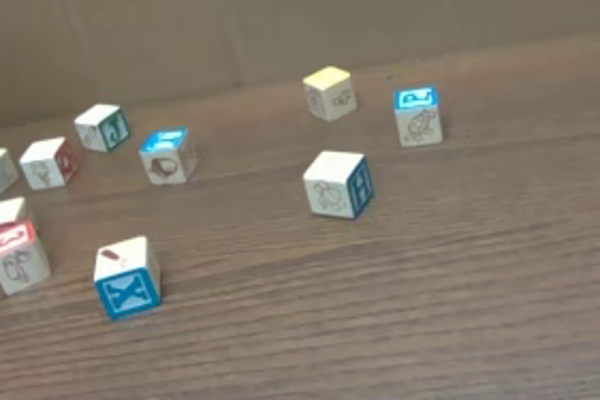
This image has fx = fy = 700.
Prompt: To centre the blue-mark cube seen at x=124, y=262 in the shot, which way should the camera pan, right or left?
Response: left

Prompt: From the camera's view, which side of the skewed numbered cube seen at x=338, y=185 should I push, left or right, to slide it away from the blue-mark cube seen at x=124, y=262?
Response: left

